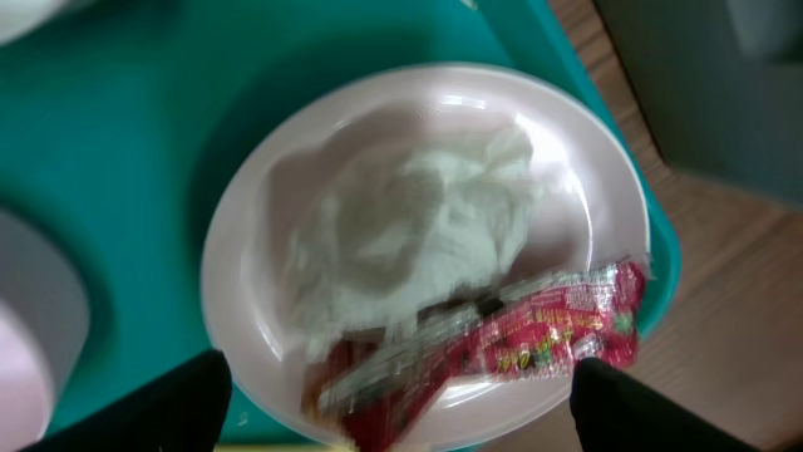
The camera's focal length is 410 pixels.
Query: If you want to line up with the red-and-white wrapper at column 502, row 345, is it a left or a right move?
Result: right
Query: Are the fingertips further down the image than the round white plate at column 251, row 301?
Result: Yes.
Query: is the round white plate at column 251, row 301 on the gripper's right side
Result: No.
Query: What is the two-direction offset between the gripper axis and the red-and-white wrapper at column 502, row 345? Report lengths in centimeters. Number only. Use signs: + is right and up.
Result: [4.4, -5.1]
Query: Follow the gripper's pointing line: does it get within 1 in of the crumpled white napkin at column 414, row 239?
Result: Yes.
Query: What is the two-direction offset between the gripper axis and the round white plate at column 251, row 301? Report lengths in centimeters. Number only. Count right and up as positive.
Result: [-6.3, -3.1]
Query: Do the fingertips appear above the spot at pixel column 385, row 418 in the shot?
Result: Yes.
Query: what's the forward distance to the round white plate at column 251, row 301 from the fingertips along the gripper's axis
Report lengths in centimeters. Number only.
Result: 6.8
